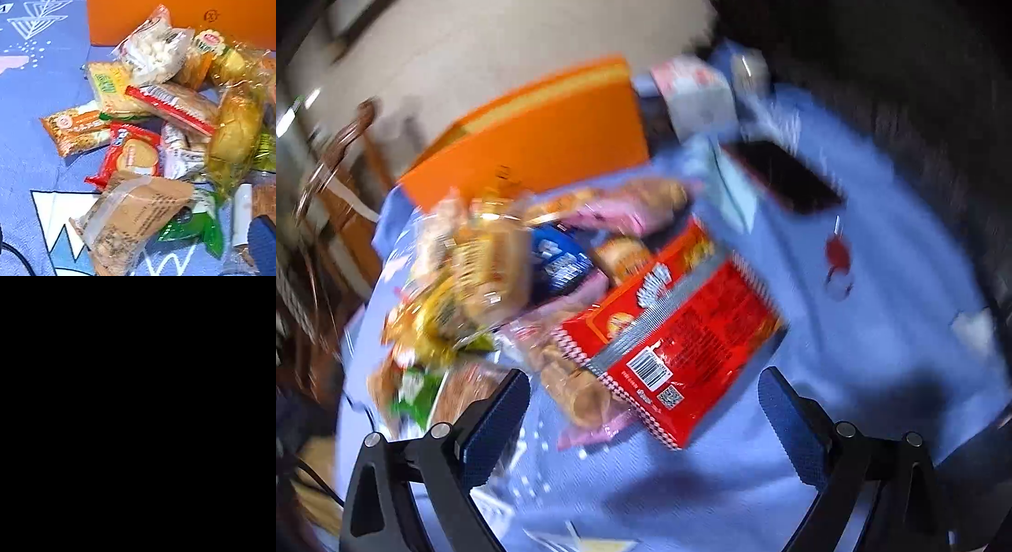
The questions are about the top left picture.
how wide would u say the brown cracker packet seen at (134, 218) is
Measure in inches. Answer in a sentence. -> The real width of the brown cracker packet seen at (134, 218) is roughly 1.7in.
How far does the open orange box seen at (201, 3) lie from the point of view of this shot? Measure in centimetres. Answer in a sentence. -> The depth of the open orange box seen at (201, 3) is 34.7cm.
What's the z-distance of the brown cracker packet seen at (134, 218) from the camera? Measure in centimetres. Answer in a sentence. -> The estimated depth of the brown cracker packet seen at (134, 218) from the camera is 19.3cm.
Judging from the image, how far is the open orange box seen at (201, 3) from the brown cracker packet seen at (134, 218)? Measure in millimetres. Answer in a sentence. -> The vector from the open orange box seen at (201, 3) to the brown cracker packet seen at (134, 218) has a length of 285mm.
